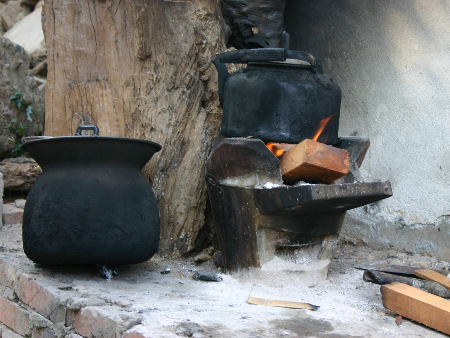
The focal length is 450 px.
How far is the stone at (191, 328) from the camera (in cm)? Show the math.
Edges: (176, 326), (202, 332)
True span ≈ 8.7 cm
Apparent span = √((202 - 176)² + (332 - 326)²) = 27 px
Distance from the camera = focal length × true span / apparent span = 450 × 8.7 / 27 = 145.0 cm
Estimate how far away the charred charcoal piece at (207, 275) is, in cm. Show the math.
Edges: (192, 276), (221, 277)
True span ≈ 14.6 cm
Apparent span = √((221 - 192)² + (277 - 276)²) = 29 px
Distance from the camera = focal length × true span / apparent span = 450 × 14.6 / 29 = 226.6 cm
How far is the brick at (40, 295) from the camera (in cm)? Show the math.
Edges: (18, 279), (56, 306)
True span ≈ 19.3 cm
Apparent span = √((56 - 18)² + (306 - 279)²) = 47 px
Distance from the camera = focal length × true span / apparent span = 450 × 19.3 / 47 = 184.8 cm
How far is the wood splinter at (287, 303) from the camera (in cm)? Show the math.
Edges: (247, 300), (318, 308)
True span ≈ 30.9 cm
Apparent span = √((318 - 247)² + (308 - 300)²) = 71 px
Distance from the camera = focal length × true span / apparent span = 450 × 30.9 / 71 = 195.8 cm
